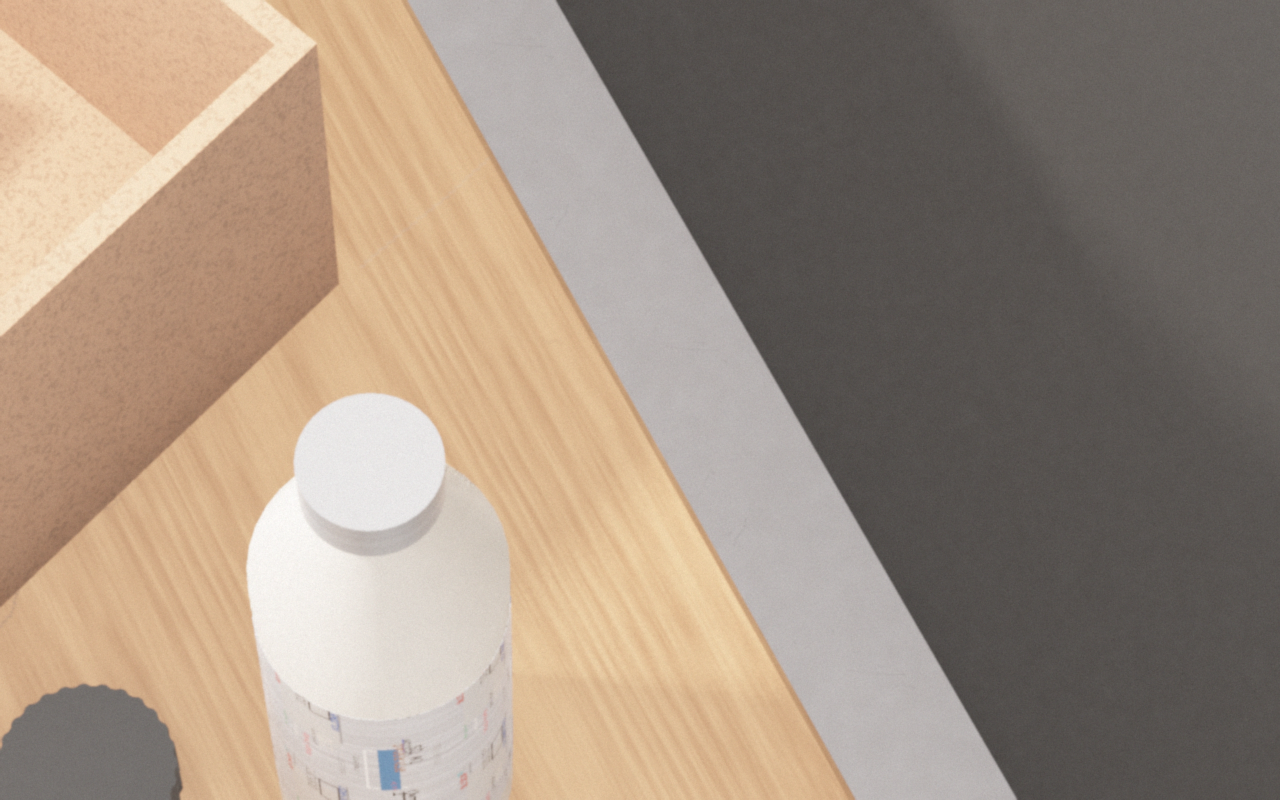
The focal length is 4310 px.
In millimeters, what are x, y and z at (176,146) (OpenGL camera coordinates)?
(-102, 56, -952)

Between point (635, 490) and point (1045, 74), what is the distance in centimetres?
31.3

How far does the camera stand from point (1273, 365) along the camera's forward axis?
1235mm

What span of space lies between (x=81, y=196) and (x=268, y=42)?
129mm

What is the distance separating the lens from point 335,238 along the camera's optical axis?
1078mm

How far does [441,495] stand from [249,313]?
18.9 cm

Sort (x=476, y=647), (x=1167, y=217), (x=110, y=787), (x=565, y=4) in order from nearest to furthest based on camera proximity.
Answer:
(x=476, y=647) → (x=110, y=787) → (x=1167, y=217) → (x=565, y=4)

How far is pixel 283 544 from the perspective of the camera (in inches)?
34.87

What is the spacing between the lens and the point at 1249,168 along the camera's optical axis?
3.900 ft

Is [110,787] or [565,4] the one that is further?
[565,4]

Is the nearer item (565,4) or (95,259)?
(95,259)

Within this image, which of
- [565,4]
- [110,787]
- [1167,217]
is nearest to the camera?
[110,787]

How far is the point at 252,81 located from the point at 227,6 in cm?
2.0

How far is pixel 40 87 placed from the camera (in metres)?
1.091

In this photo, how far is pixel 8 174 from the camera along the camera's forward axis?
1080 mm

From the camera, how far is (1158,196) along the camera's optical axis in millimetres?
1264

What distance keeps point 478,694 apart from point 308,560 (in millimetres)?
64

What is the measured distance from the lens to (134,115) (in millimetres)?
1070

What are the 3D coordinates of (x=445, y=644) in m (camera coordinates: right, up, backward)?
(-0.040, -0.051, -0.892)

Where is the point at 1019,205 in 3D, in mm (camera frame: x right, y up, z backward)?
(122, 63, -1386)

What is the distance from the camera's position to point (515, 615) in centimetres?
103.6

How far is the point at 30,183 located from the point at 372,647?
0.240m
